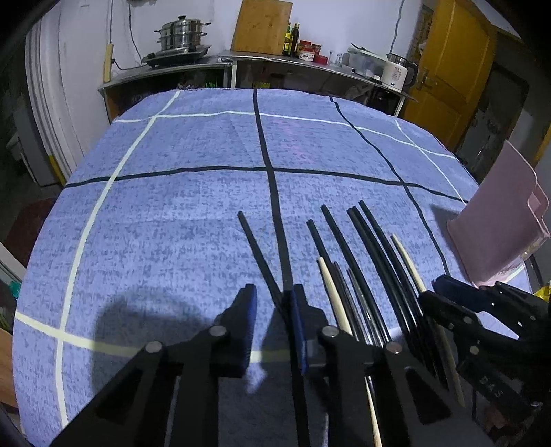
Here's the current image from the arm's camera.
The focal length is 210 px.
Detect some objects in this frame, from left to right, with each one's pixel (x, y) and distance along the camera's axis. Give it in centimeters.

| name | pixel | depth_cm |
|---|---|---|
| black chopstick | [276, 294] | 12.8 |
| beige wooden chopstick | [343, 322] | 12.0 |
| black chopstick | [355, 325] | 12.0 |
| black chopstick | [362, 335] | 11.6 |
| black chopstick | [370, 338] | 11.5 |
| black chopstick | [380, 330] | 11.8 |
| black chopstick | [386, 274] | 14.5 |

